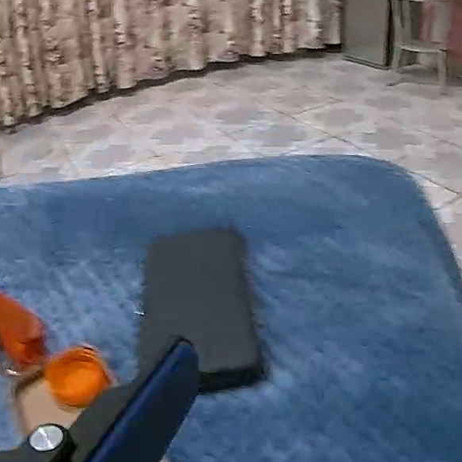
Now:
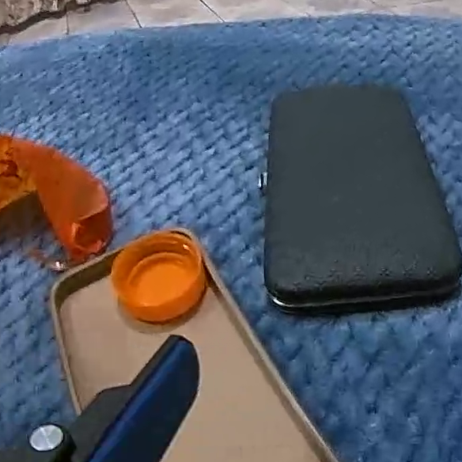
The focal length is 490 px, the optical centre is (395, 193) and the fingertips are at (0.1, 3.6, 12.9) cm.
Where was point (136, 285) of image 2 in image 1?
[62, 382]
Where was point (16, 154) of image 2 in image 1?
out of view
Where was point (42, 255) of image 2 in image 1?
[0, 366]
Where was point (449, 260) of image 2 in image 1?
[253, 355]
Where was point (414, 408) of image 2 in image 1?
[232, 451]
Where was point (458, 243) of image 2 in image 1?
[263, 342]
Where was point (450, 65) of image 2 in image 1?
[283, 202]
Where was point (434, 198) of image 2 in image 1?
[245, 313]
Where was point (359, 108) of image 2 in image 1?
[206, 249]
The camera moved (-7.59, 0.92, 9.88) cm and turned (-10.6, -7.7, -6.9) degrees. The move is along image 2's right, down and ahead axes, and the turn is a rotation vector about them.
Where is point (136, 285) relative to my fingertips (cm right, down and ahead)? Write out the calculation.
Same point in image 1: (62, 382)
Lens distortion: too large to triangulate
Depth by eye ≈ 17.9 cm
Right of the camera ≈ -10.7 cm
Down from the camera ≈ 3.8 cm
Offset = (right, down, depth) − fingertips = (-10.7, 3.8, 17.9) − (0.1, 3.6, 12.9) = (-10.8, 0.2, 5.0) cm
Between the fingers? no
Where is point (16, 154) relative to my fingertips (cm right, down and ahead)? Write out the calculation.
Same point in image 1: out of view, so can't triangulate
Depth by eye ≈ 17.7 cm
Right of the camera ≈ -17.7 cm
Down from the camera ≈ -1.8 cm
Offset = (right, down, depth) − fingertips = (-17.7, -1.8, 17.7) − (0.1, 3.6, 12.9) = (-17.8, -5.4, 4.8) cm
Between the fingers? no
